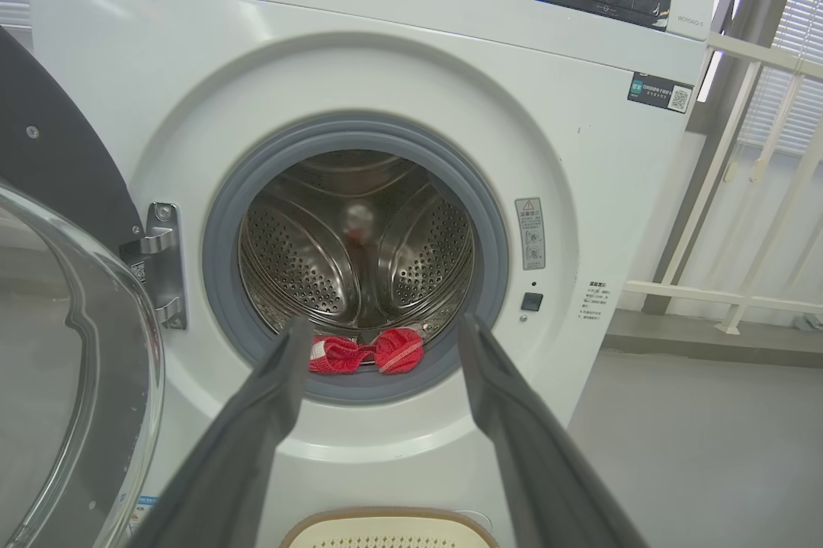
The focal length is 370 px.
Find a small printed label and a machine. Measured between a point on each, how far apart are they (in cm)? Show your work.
Small printed label: at (526, 204), depth ≈ 37.8 cm
Machine: at (378, 96), depth ≈ 33.9 cm
Gap in the image plane ≈ 17.6 cm
Depth gap = 37.8 − 33.9 = 3.9 cm
Straight-line distance = √(gap in the image plane² + depth gap²) = √(17.6² + 3.9²) = 18.0 cm
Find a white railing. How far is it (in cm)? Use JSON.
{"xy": [760, 55], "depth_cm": 102.1}
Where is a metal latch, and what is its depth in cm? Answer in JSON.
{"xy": [158, 265], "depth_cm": 36.4}
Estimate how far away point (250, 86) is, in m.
0.329
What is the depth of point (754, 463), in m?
0.975
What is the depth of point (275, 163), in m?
0.353
